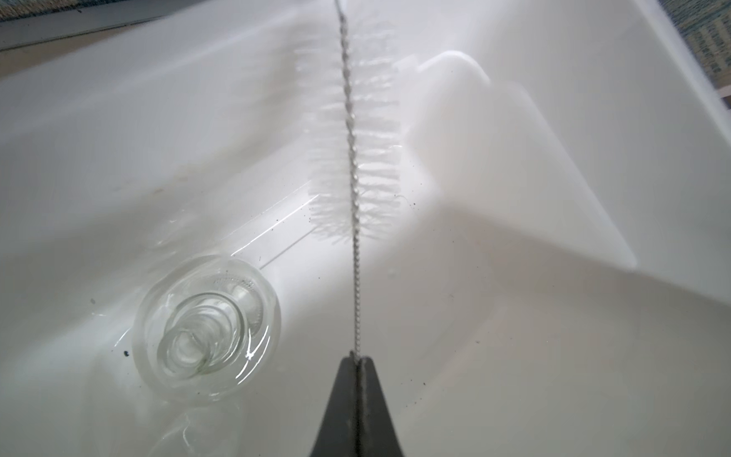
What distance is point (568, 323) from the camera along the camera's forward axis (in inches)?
8.30

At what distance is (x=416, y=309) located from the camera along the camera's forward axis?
248mm

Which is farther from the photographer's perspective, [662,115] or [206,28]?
[662,115]

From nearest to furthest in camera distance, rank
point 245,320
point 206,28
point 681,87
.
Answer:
point 206,28, point 681,87, point 245,320

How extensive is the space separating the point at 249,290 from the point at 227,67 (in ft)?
0.541

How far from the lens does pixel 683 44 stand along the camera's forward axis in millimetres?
118

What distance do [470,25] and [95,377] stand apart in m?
0.315

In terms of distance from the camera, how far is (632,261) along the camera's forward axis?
0.168m

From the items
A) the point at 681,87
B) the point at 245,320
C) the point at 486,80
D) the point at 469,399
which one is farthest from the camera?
the point at 469,399

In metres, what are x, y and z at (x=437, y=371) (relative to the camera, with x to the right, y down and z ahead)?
(0.061, 0.115, 0.247)

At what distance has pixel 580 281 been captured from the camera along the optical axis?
0.200m

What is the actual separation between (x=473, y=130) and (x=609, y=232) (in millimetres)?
102

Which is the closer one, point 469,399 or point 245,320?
point 245,320

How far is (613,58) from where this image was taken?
0.413 feet

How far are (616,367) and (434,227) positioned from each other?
0.146 metres

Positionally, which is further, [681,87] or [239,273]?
[239,273]

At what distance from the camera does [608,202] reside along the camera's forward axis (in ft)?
0.526

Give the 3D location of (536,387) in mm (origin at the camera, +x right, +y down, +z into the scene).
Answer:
(115, 100, 196)

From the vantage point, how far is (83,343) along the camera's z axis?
0.186 metres

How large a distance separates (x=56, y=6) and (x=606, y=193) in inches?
16.67

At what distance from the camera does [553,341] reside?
21.1 cm

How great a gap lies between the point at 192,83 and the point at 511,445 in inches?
9.26

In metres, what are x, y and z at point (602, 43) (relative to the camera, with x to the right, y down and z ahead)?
(0.108, -0.079, 0.126)
